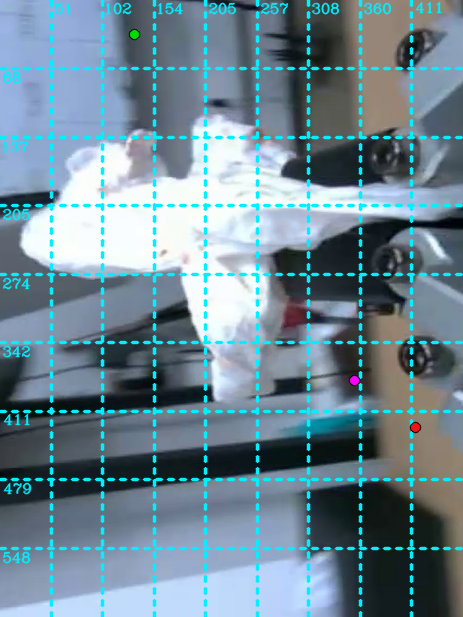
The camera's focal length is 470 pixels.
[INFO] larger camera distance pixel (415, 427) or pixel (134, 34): pixel (134, 34)
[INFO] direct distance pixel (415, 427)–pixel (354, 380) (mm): 410
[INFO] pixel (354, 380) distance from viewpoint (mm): 1009
